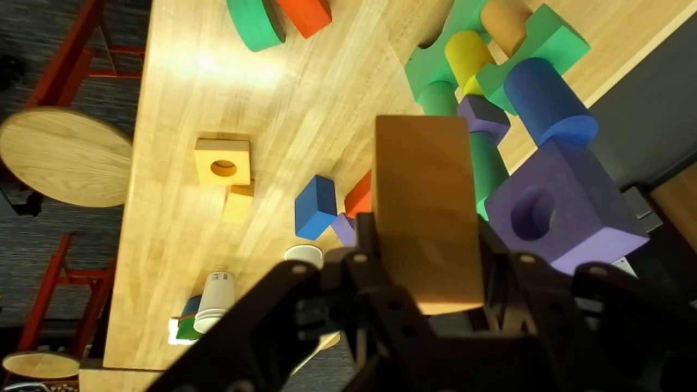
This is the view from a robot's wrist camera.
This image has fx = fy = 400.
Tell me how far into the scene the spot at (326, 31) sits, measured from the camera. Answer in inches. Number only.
18.5
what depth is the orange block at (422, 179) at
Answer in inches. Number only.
6.1
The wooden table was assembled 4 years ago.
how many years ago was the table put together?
The table was put together 4 years ago.
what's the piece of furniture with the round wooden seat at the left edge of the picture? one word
Stool
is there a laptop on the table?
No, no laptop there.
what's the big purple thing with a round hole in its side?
It's a large purple toy block.
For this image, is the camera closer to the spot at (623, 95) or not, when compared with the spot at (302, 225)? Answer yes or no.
No
